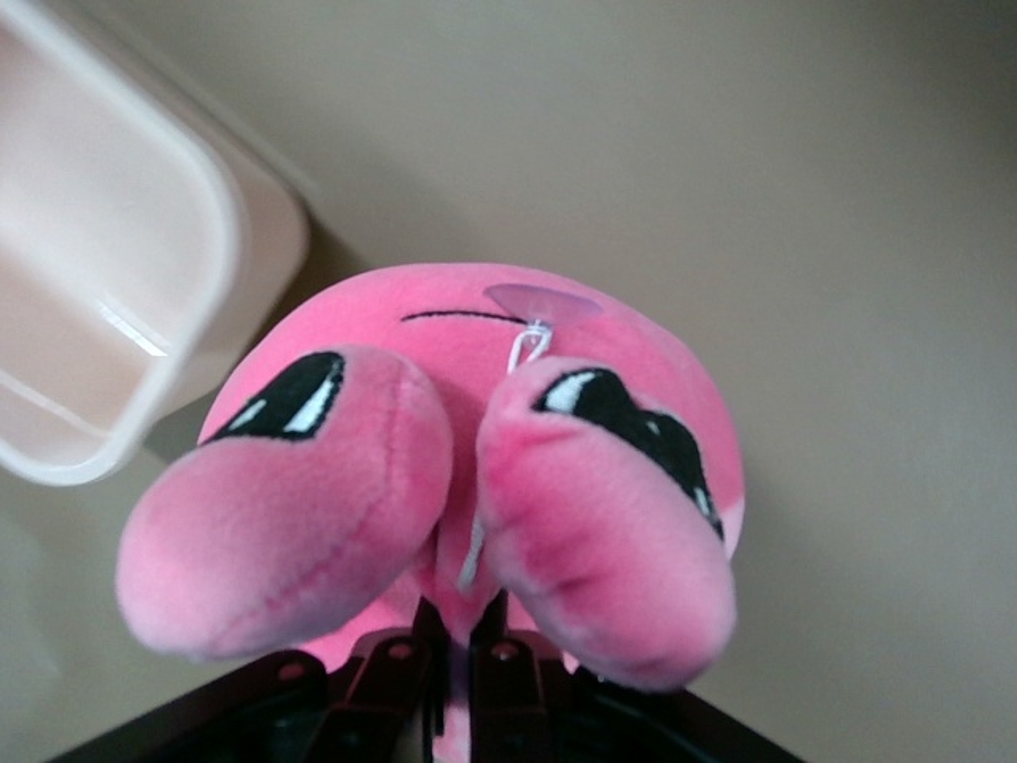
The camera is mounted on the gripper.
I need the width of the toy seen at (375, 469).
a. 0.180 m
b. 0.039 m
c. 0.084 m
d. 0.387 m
c
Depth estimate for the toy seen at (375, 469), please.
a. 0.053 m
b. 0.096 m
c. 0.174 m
b
